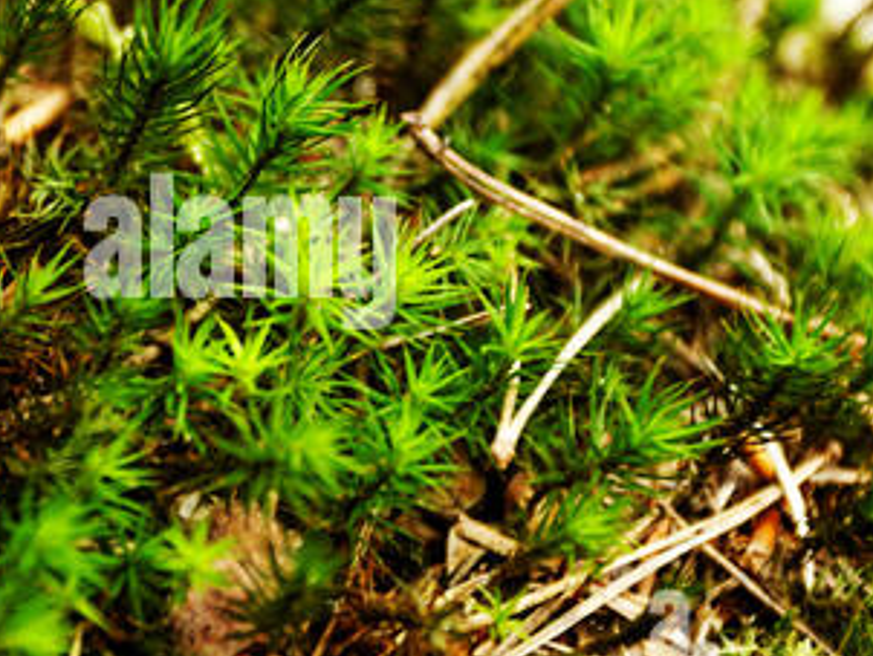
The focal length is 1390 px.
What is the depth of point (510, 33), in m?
0.198
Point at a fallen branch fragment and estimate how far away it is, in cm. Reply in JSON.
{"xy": [582, 229], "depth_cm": 19.0}
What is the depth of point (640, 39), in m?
0.191
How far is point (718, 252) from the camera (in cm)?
20.0
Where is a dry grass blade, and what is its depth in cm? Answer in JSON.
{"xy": [648, 567], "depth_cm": 17.6}
